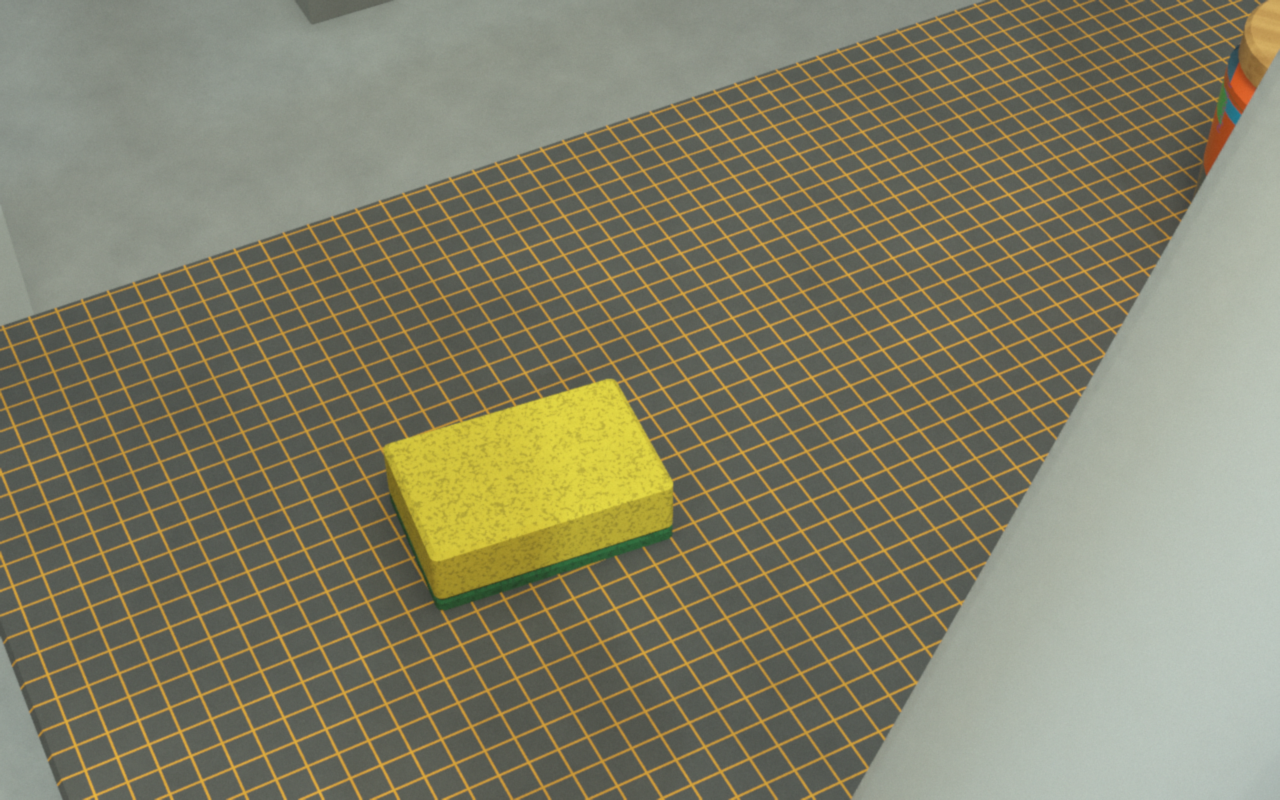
<question>Report the depth value at point (x=1047, y=715).
A: 50.0 cm
B: 26.2 cm</question>
<answer>B</answer>
<question>depth from camera for the sponge at (x=528, y=493)
A: 41.8 cm
B: 72.5 cm</question>
<answer>B</answer>
<question>Less than 45 cm between the lens and point (x=603, y=389)?
A: Yes
B: No</question>
<answer>B</answer>
<question>How far off is point (x=1239, y=301) from whoever took this picture?
A: 8.4 cm
B: 5.3 cm
C: 20.9 cm
D: 13.2 cm</question>
<answer>C</answer>
<question>Point (x=396, y=161) — depth?
A: 201.1 cm
B: 113.9 cm
C: 64.5 cm</question>
<answer>A</answer>
<question>What's the camera's distance to point (x=641, y=107)?
A: 104.6 cm
B: 409.1 cm
C: 808.9 cm
D: 206.9 cm</question>
<answer>D</answer>
